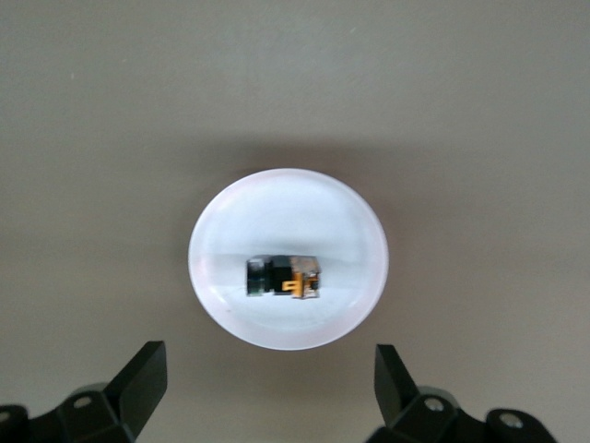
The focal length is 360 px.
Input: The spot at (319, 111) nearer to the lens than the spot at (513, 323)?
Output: yes
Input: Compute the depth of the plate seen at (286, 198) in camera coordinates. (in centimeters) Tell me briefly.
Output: About 33.1 centimeters from the camera.
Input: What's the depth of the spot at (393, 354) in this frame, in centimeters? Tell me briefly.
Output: Somewhere near 13.5 centimeters.
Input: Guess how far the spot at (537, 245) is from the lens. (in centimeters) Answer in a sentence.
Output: I'd estimate 34.4 centimeters.
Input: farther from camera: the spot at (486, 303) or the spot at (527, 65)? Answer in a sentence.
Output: My answer is the spot at (486, 303).
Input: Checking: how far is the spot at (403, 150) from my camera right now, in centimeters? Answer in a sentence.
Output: The camera is 31.8 centimeters from the spot at (403, 150).
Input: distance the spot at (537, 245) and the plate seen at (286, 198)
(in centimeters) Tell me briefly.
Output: roughly 24.8 centimeters
